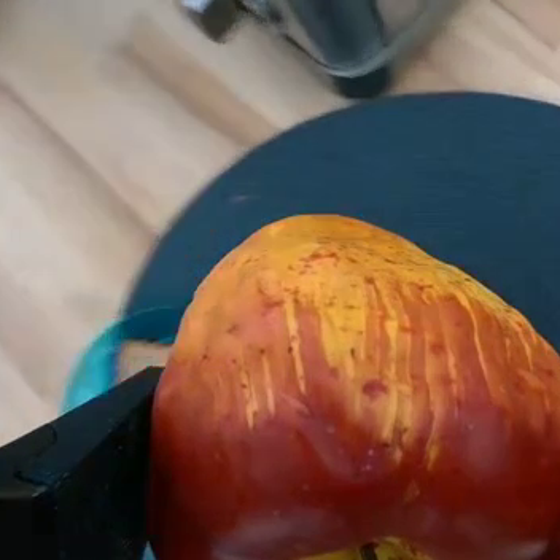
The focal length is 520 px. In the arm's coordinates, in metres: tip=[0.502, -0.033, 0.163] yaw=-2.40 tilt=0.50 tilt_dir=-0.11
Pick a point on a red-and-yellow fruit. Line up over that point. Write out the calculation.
Red-and-yellow fruit: at (358, 398)
Spot straight below the gripper: (356, 376)
Offset right in the picture: about 0.011 m
Offset up in the picture: about 0.003 m
Picture right, in the arm's axes = (cos(yaw), sin(yaw)) = (cos(-2.40), sin(-2.40)) = (-0.737, -0.675)
Picture up, in the arm's axes = (-sin(yaw), cos(yaw)) = (0.675, -0.737)
Move = offset right * picture right + offset up * picture up = 0.011 * (-0.737, -0.675) + 0.003 * (0.675, -0.737) = (-0.006, -0.010) m
New position = tip + move = (0.502, -0.033) + (-0.006, -0.010) = (0.496, -0.043) m
Distance to move = sqrt((-0.006)^2 + (-0.010)^2) = 0.012 m
Lined up before the move (within 0.02 m)? 0.012 < 0.02, so yes
